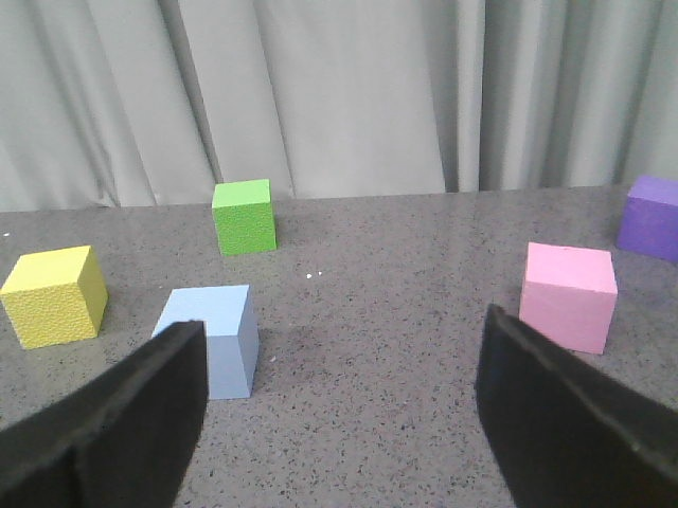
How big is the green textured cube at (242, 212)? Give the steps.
Real size ≈ 7.9 cm
Edge pixels: (239, 182), (247, 252)
Size in pixels = √((247 - 239)² + (252 - 182)²) = 70 px
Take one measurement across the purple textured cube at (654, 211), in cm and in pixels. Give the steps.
Real size ≈ 7.7 cm
Edge pixels: (646, 254), (661, 179)
Size in pixels = √((661 - 646)² + (254 - 179)²) = 76 px
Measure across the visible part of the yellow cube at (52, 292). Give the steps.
Real size ≈ 8.3 cm
Edge pixels: (46, 252), (61, 343)
Size in pixels = √((61 - 46)² + (343 - 252)²) = 92 px
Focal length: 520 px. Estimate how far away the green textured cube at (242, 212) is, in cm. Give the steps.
Depth = focal length × real size / size in pixels = 520 × 7.9 / 70 = 58.7 cm
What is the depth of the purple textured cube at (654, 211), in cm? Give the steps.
Depth = focal length × real size / size in pixels = 520 × 7.7 / 76 = 52.7 cm
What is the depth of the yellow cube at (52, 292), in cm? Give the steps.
Depth = focal length × real size / size in pixels = 520 × 8.3 / 92 = 46.9 cm
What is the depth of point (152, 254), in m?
0.583
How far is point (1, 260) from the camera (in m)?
0.588
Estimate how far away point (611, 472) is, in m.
0.070
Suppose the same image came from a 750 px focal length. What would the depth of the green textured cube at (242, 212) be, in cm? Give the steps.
Depth = focal length × real size / size in pixels = 750 × 7.9 / 70 = 84.6 cm
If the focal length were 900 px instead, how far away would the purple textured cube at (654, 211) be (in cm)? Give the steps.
Depth = focal length × real size / size in pixels = 900 × 7.7 / 76 = 91.2 cm
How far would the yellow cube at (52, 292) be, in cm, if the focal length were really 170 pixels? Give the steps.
Depth = focal length × real size / size in pixels = 170 × 8.3 / 92 = 15.3 cm
